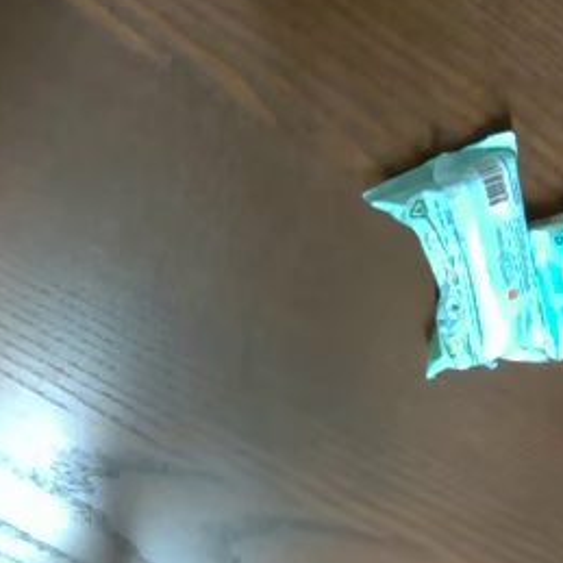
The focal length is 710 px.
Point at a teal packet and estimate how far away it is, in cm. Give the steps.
Position in the image: (453, 198)
Edges: (438, 158), (471, 366)
Apparent size = √((471 − 438)² + (366 − 158)²) = 211 px
Real size ≈ 10.7 cm
Distance from the camera = focal length × real size / apparent size = 710 × 10.7 / 211 = 36.0 cm
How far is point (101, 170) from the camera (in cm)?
34.6
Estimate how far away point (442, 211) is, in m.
0.345
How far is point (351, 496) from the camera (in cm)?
40.5
